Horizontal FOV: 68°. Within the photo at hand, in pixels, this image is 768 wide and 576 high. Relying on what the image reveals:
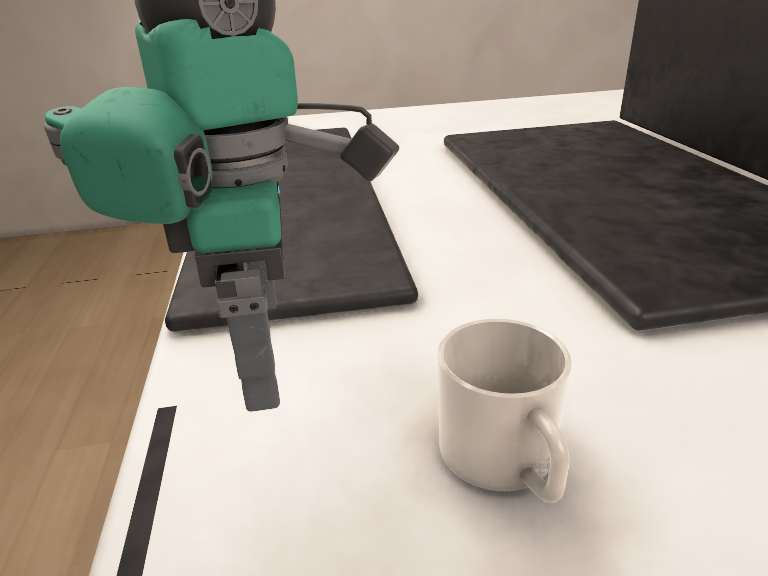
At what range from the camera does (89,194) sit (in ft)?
0.940

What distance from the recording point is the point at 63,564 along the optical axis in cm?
119.8

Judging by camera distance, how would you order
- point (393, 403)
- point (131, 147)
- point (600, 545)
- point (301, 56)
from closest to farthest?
point (131, 147) < point (600, 545) < point (393, 403) < point (301, 56)

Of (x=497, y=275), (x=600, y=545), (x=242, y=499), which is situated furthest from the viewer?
(x=497, y=275)

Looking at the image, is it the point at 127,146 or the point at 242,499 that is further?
the point at 242,499

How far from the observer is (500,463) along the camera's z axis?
0.380 metres

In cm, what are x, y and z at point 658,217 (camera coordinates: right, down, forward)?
(35.9, -9.2, 73.6)

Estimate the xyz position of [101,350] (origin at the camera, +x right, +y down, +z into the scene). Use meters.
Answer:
(-0.943, 0.209, 1.882)

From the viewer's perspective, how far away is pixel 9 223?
8.923ft

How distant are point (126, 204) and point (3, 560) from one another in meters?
1.313

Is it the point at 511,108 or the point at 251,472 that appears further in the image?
the point at 511,108

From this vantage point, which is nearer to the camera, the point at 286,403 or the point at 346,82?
the point at 286,403

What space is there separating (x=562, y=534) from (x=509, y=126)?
41.63 inches

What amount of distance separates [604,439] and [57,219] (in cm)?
294.5

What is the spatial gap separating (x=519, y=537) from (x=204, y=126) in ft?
1.028

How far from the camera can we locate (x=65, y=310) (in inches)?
83.41

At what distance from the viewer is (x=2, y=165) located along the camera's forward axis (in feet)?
8.496

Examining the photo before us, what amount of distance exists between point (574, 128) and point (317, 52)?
1.789m

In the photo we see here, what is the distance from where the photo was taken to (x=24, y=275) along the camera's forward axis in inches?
93.87

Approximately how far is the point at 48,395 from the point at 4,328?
1.715ft

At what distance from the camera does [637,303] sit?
557mm

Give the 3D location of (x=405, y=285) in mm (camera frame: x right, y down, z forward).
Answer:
(23, -3, 615)

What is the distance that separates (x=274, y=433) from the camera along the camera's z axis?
0.457m
